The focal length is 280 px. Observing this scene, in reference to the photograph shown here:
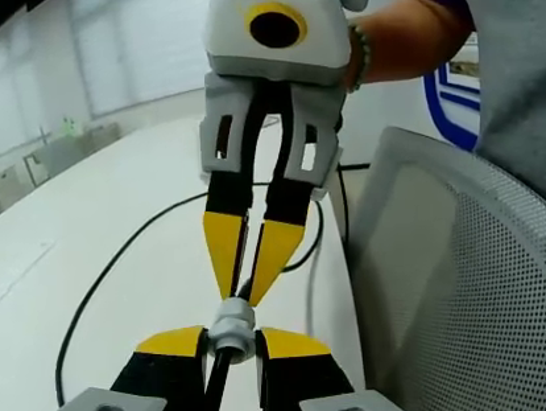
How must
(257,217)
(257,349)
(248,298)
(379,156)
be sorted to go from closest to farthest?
(257,349) < (248,298) < (379,156) < (257,217)

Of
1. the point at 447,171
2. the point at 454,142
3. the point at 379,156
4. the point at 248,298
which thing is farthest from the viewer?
the point at 454,142

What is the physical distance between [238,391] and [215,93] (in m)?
0.24

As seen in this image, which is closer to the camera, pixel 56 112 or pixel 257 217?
pixel 257 217

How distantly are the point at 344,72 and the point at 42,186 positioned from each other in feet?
4.47

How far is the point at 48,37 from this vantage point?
1861 mm

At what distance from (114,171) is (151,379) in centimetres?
105.9

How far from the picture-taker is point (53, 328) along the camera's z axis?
26.5 centimetres

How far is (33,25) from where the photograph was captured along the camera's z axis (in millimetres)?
1767

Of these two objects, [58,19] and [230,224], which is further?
[58,19]

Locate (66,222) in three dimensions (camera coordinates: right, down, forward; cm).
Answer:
(-52.1, 4.5, 56.8)

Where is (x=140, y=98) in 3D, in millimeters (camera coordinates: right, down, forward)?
(-1181, -989, 2205)

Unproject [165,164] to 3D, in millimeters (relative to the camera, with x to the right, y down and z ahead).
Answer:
(-357, -138, 877)

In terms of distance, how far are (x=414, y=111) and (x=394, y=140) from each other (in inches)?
85.62

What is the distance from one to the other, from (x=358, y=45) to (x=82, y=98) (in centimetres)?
297.4

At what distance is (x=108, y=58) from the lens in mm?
2022

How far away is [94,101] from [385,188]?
112.65 inches

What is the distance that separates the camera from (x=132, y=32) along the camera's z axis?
191.1 centimetres

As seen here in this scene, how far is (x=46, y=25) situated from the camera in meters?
1.79

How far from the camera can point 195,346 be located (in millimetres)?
88

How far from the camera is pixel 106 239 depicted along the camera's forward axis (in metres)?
0.47

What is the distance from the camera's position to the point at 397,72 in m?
0.26

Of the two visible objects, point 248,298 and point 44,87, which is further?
point 44,87
